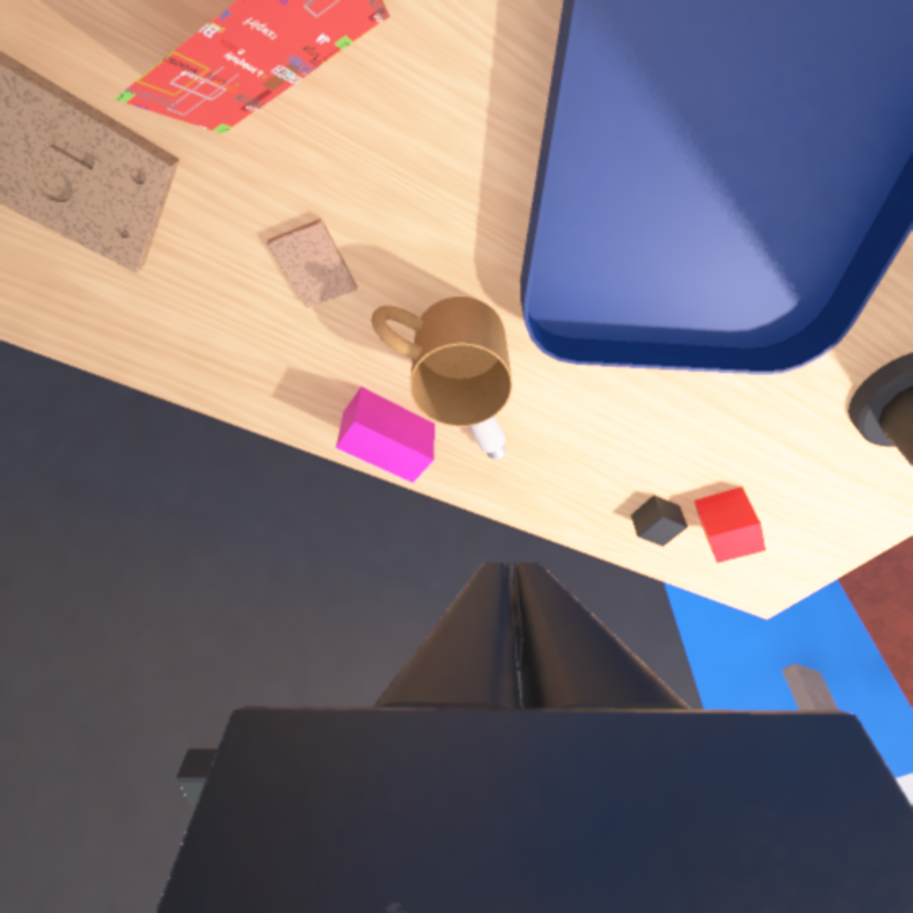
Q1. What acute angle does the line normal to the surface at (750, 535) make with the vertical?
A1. Approx. 1°

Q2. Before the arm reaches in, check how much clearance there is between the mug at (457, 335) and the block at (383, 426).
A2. Approx. 1.9 in

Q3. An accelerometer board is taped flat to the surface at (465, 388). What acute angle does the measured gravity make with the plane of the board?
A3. Approx. 1°

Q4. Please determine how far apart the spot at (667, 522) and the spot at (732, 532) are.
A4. Approx. 2.3 in

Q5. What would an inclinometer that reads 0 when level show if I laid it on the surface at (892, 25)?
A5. Approx. 0°

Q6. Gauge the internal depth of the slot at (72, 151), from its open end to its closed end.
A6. Approx. 0.2 in

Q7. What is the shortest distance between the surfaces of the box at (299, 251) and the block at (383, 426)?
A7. Approx. 3.2 in

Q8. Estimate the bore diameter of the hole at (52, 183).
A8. Approx. 0.9 in

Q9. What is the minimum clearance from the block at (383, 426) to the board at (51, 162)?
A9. Approx. 6.8 in

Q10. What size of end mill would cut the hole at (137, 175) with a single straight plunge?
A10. Approx. 0.4 in

